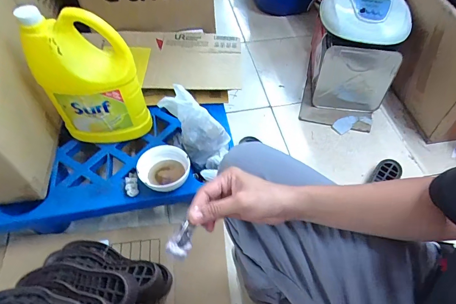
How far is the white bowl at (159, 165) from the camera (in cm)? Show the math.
Edges: (135, 168), (190, 168)
Real size ≈ 12.4 cm
Size in pixels = 190 - 135 = 55 px
Focal length ≈ 300 px
Depth = focal length × real size / size in pixels = 300 × 12.4 / 55 = 67.6 cm
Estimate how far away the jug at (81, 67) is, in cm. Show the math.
Edges: (22, 49), (149, 50)
Real size ≈ 27.4 cm
Size in pixels = √((149 - 22)² + (50 - 49)²) = 127 px
Depth = focal length × real size / size in pixels = 300 × 27.4 / 127 = 64.7 cm
